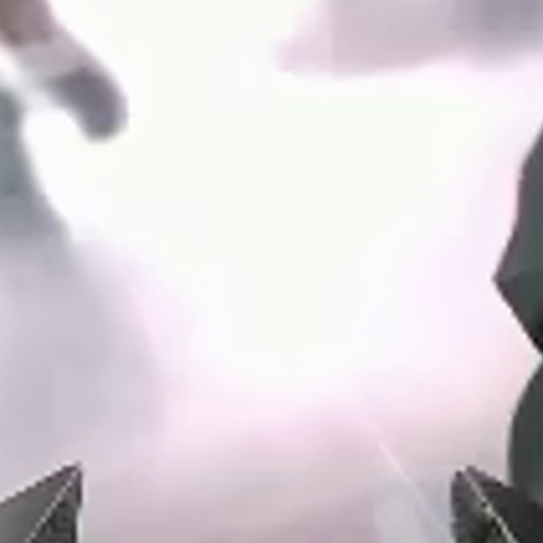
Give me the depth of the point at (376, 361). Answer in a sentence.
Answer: In camera coordinates, the point at (376, 361) has a depth of 36.8cm.
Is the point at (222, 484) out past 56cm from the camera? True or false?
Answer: false
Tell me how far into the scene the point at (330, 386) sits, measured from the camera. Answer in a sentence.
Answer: The range from the camera to the point at (330, 386) is 36.6cm.
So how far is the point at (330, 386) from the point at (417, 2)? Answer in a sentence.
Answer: The Euclidean distance from the point at (330, 386) to the point at (417, 2) measures 11.4cm.
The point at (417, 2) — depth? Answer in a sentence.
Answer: Measured from the camera, the point at (417, 2) is 32.9cm away.
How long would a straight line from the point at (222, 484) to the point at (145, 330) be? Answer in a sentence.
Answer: The actual distance between the point at (222, 484) and the point at (145, 330) is close to 5.8cm.
